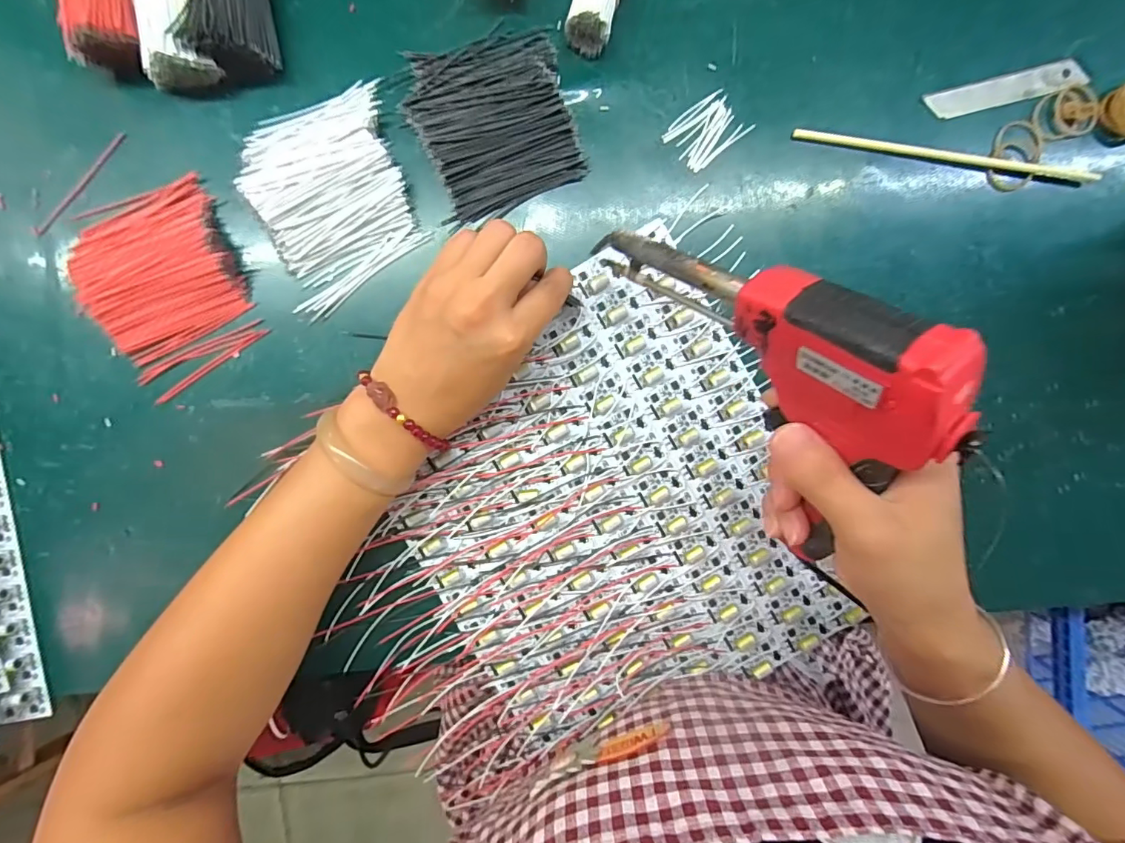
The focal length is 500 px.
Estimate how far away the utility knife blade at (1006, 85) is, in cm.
31.4
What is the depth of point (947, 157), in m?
0.314
